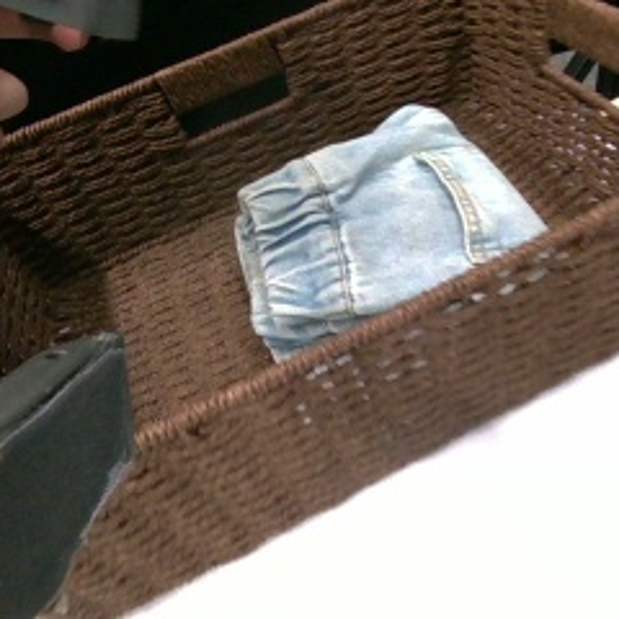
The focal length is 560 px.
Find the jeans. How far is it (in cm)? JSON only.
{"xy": [375, 233], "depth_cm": 29.3}
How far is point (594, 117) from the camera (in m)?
0.337
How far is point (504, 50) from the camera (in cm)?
39.2
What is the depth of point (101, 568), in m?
0.231
